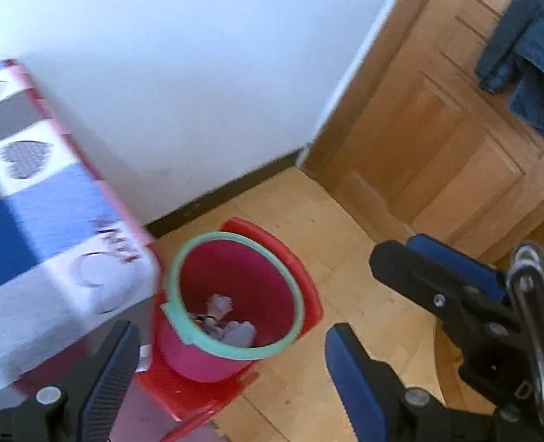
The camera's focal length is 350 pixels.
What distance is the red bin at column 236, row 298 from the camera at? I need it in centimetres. 77.6cm.
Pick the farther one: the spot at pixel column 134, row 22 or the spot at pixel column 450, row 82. The spot at pixel column 450, row 82.
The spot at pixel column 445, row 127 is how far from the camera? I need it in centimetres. 121.0cm.
